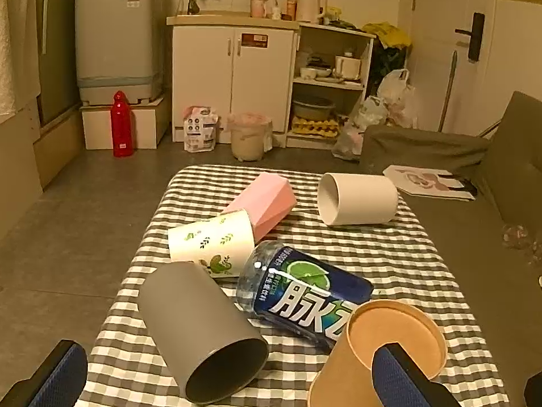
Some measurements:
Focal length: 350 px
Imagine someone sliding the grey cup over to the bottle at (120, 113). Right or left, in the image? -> left
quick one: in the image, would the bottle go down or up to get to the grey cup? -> down
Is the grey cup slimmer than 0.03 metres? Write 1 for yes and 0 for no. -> 0
